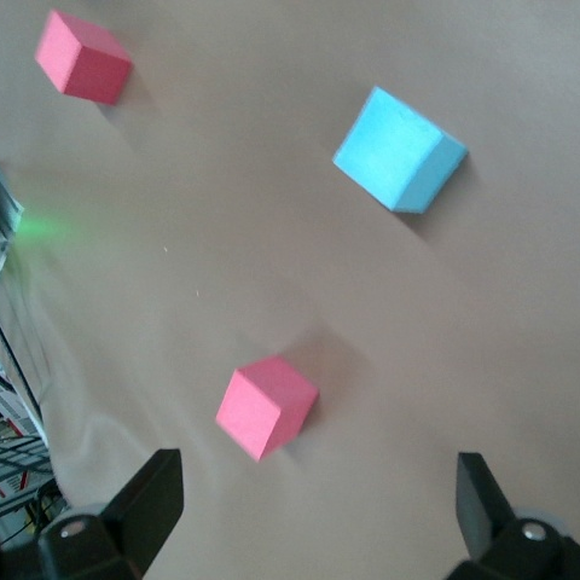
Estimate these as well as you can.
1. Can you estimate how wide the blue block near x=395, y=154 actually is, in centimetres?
8.0
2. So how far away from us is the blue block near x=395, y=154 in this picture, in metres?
0.316
